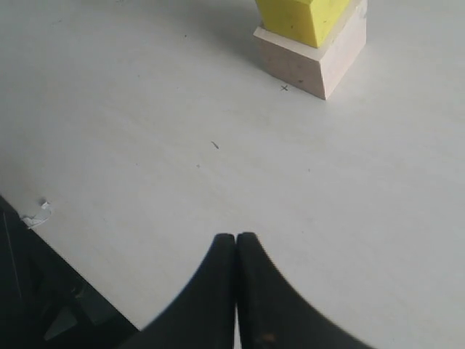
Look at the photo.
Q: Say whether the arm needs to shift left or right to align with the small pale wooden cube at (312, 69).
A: Right.
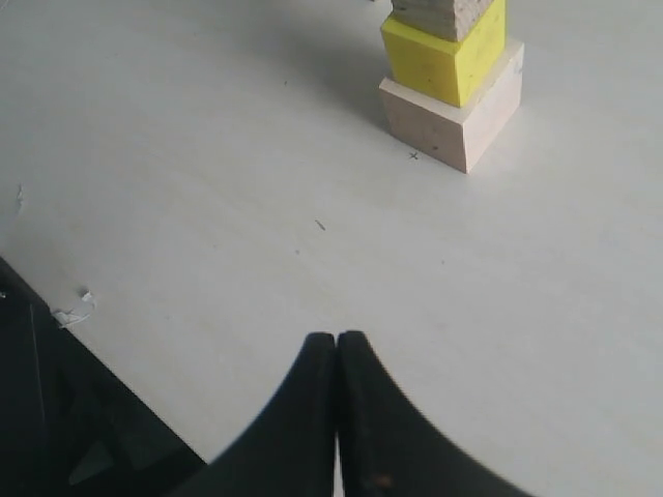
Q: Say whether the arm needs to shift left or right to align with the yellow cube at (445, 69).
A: Right.
